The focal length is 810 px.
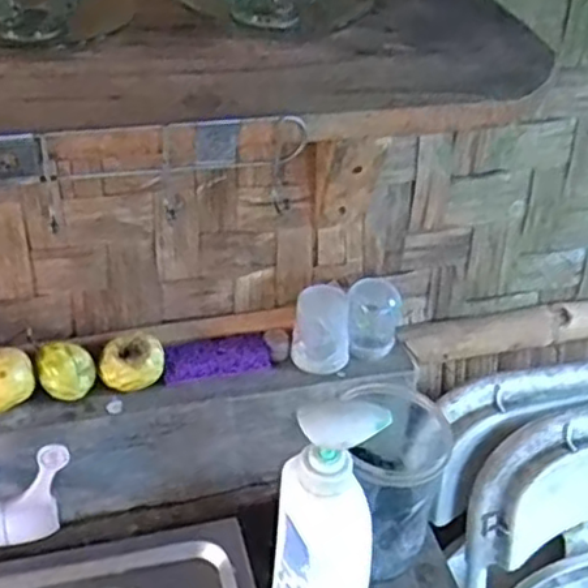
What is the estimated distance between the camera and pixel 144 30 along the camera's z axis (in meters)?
0.512

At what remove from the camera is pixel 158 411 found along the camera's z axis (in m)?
0.693

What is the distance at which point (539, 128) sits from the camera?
0.751 metres

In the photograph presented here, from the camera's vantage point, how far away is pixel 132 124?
0.445 metres

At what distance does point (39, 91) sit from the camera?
45.7 centimetres

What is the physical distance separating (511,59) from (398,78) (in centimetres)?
8.8

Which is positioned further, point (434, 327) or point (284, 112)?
point (434, 327)

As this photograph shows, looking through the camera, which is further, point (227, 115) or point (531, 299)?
point (531, 299)

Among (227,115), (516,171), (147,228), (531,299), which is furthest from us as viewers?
(531,299)

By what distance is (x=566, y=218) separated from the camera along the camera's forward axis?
821 millimetres

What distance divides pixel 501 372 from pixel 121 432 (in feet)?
1.293

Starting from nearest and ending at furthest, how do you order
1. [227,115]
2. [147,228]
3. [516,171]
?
[227,115]
[147,228]
[516,171]

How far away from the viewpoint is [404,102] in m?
0.488

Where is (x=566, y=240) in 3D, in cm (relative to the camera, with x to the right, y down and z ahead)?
(27.2, -5.3, 83.4)

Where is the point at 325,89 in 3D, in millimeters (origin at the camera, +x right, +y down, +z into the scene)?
(18, -123, 490)

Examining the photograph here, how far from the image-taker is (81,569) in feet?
2.286

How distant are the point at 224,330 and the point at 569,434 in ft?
1.112

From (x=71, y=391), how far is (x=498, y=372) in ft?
1.420

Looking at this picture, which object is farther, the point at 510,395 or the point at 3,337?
the point at 510,395

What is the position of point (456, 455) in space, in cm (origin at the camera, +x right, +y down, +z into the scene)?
(15.7, 15.7, 79.7)

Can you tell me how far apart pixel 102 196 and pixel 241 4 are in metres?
0.204

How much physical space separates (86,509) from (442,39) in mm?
498

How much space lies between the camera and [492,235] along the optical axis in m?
0.800
